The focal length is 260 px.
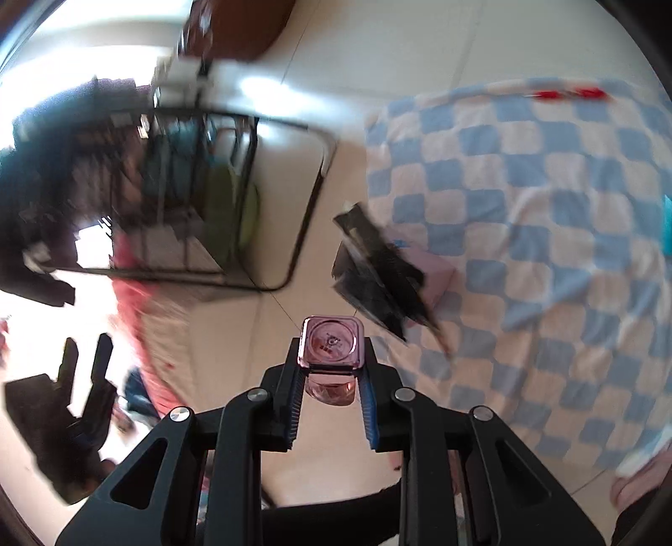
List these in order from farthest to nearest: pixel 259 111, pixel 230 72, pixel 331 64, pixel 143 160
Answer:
pixel 230 72, pixel 259 111, pixel 143 160, pixel 331 64

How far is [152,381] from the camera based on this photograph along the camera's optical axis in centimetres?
65.8

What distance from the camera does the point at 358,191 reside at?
1.531ft

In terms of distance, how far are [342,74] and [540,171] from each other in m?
0.475

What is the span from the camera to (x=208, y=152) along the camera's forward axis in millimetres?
770

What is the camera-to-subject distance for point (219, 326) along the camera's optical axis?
722 mm

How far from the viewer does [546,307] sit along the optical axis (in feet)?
0.807

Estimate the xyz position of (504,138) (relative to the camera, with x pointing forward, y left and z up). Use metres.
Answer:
(0.257, -0.238, 0.198)

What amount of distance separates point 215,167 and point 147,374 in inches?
28.94

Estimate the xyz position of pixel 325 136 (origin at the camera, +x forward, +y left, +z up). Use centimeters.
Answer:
(51.5, 1.5, 32.5)

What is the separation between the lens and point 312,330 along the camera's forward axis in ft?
0.348

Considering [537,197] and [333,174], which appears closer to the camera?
[537,197]

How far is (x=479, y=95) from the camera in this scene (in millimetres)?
264

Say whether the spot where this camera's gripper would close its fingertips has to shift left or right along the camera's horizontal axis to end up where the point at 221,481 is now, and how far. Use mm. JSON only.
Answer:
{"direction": "left", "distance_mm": 26}

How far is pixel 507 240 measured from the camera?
282 millimetres

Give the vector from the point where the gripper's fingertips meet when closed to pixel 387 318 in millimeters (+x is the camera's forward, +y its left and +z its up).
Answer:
(133, -56, -2)

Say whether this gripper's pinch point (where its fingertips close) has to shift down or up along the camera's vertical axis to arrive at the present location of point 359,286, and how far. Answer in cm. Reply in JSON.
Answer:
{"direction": "up", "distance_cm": 3.2}

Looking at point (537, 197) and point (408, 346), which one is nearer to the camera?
point (537, 197)

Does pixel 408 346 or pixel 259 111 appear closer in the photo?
pixel 408 346

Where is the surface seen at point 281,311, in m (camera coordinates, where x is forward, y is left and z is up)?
(0.708, 0.140, -0.084)

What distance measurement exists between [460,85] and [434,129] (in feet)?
0.319

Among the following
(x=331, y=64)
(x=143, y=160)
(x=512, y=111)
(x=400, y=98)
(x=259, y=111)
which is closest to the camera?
(x=512, y=111)

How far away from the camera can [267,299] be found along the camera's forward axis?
76.6 centimetres

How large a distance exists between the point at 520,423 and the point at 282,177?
2.478ft

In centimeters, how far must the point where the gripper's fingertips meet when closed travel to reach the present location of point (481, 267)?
28.3

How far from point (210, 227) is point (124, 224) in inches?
11.82

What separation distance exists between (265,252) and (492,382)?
0.665 metres
